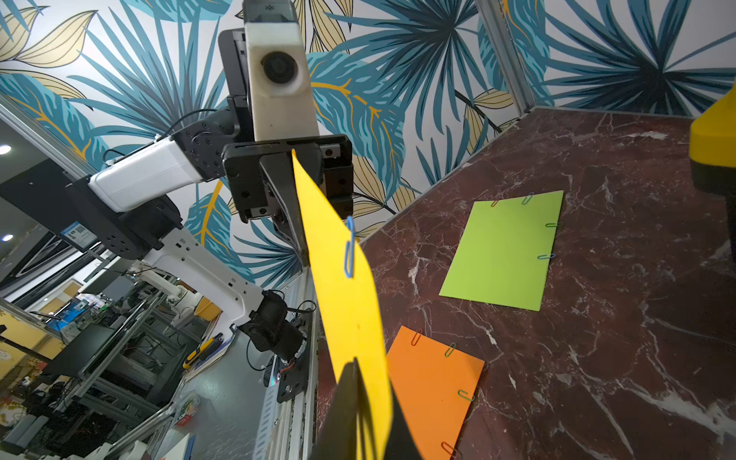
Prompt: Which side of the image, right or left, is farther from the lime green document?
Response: left

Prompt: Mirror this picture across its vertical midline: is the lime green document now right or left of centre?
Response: left

